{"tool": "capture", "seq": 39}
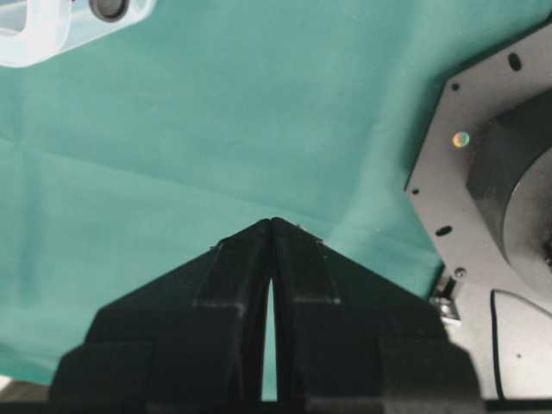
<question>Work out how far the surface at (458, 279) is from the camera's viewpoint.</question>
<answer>0.432 metres</answer>
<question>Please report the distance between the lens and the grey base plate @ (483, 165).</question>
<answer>0.386 metres</answer>
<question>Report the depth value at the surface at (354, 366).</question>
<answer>0.078 metres</answer>
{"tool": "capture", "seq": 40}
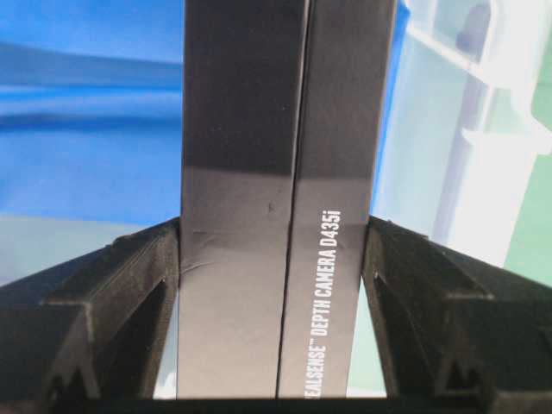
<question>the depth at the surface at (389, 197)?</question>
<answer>0.340 metres</answer>
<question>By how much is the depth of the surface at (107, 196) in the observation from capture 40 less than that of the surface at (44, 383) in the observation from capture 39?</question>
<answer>0.203 metres</answer>
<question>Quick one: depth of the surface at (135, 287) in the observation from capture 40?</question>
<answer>0.118 metres</answer>
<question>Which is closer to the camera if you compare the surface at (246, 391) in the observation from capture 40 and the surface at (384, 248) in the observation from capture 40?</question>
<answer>the surface at (384, 248) in the observation from capture 40</answer>
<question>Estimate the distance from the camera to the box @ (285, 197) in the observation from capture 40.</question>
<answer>0.142 metres</answer>
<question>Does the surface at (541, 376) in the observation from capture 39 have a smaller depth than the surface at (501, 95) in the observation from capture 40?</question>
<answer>no</answer>
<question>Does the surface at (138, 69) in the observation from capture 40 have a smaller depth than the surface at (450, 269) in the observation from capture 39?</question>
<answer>yes</answer>
